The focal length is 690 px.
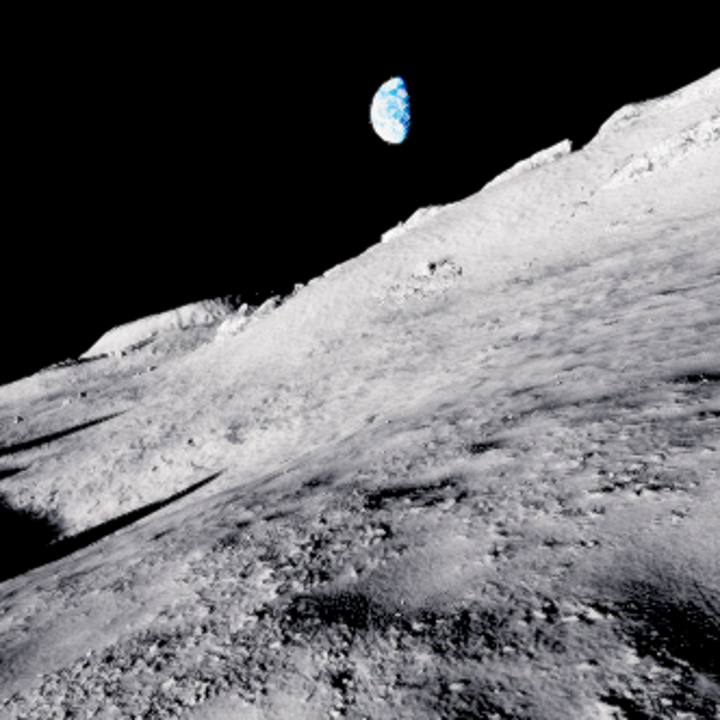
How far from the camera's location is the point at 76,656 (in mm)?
4080

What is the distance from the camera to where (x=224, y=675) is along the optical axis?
300cm

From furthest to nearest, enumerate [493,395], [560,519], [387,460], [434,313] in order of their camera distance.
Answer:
[434,313]
[493,395]
[387,460]
[560,519]

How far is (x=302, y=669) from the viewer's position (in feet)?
9.11

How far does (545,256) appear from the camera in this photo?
55212 millimetres

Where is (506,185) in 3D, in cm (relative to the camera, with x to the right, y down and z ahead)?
(1622, -1899, 7677)

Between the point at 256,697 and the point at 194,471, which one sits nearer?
the point at 256,697

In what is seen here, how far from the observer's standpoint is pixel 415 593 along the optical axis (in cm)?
318

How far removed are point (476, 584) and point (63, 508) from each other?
42592 mm

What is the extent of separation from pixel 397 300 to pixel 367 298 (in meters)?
5.78

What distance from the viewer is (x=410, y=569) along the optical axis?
350 cm

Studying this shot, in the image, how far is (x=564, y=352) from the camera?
42.8 feet

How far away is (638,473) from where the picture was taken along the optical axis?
377 centimetres

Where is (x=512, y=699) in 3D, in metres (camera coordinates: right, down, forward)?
(0.48, 1.06, 2.10)

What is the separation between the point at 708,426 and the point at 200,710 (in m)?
3.34

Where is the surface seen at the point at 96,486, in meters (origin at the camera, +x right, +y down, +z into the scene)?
(-16.29, 8.00, 43.40)

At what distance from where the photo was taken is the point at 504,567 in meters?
3.15

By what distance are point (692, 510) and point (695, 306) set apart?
10.5 metres

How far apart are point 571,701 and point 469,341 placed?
31576mm

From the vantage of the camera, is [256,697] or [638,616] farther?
[256,697]

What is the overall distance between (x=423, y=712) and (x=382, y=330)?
175 ft

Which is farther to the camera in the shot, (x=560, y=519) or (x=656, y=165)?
(x=656, y=165)

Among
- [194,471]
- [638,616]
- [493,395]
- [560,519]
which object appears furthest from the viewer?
[194,471]
